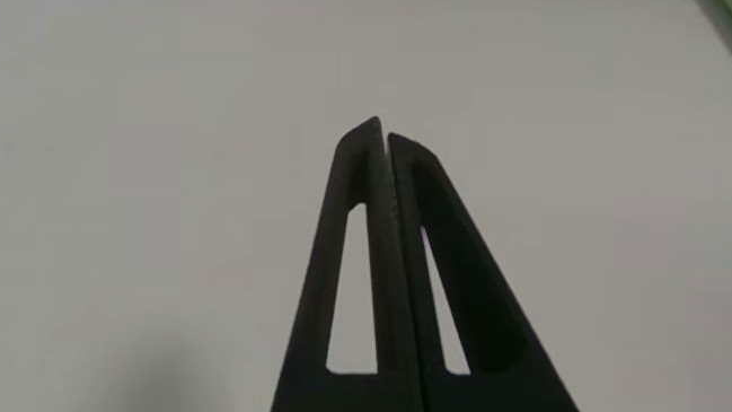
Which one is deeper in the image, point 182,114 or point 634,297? Point 182,114 sits farther back.
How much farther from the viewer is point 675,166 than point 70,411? 9.0 cm farther.
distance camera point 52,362 Roughly 21.1 cm.
